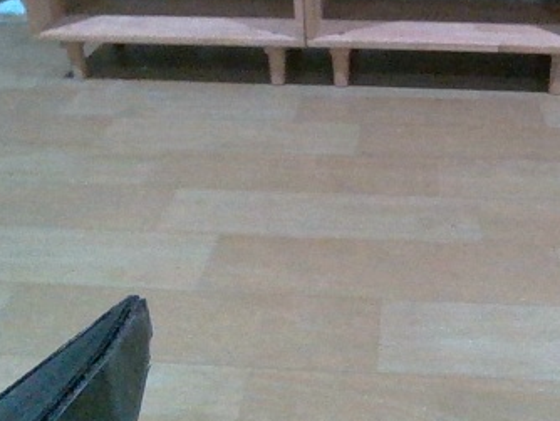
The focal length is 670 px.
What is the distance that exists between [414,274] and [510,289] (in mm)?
127

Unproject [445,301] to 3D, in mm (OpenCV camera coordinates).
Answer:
(212, 117, 849)

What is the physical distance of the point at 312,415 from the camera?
0.726m

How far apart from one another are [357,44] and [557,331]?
0.774 meters

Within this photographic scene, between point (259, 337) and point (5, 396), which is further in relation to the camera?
point (259, 337)

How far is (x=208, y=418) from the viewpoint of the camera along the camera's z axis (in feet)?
2.412

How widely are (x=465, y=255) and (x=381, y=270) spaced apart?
0.398ft

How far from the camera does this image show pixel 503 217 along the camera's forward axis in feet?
3.203

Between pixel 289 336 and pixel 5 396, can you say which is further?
pixel 289 336

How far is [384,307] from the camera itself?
2.789 feet

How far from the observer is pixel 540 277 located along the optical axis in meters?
0.867

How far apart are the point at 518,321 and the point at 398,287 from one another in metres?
0.160

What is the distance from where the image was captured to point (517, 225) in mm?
959

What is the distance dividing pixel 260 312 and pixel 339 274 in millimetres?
122

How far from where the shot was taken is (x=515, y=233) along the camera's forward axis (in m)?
0.945

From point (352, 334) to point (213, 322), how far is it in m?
0.174

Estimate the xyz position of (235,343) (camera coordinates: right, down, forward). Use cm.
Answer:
(-5.1, 15.8, 82.1)

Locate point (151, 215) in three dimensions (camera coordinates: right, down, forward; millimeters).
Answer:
(-192, 6, 1047)

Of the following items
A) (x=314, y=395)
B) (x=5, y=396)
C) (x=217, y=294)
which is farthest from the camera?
(x=217, y=294)

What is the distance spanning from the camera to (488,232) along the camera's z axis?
37.55 inches

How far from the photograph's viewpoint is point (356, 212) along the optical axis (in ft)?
3.335

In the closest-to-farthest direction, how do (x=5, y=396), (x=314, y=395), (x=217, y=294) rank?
1. (x=5, y=396)
2. (x=314, y=395)
3. (x=217, y=294)
